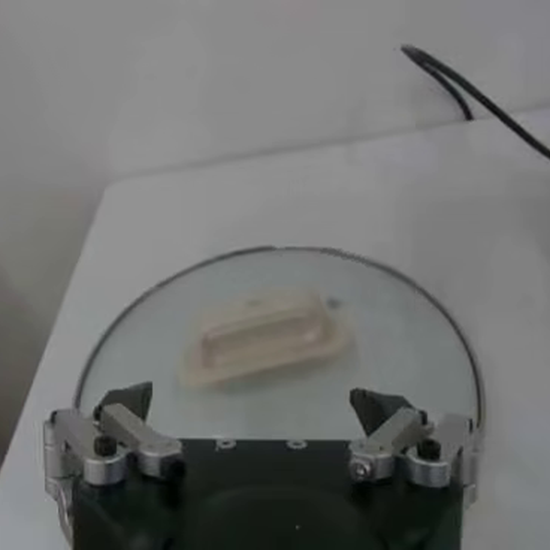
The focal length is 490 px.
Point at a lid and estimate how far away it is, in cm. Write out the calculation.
Position in the image: (408, 357)
Edges: (97, 343), (467, 343)
Apparent size = 467 − 97 = 370 px
Actual size ≈ 28.1 cm
Distance = focal length × actual size ÷ apparent size = 490 × 28.1 ÷ 370 = 37.2 cm
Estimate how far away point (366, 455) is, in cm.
14.8
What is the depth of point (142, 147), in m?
0.599
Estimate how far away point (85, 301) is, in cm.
45.8
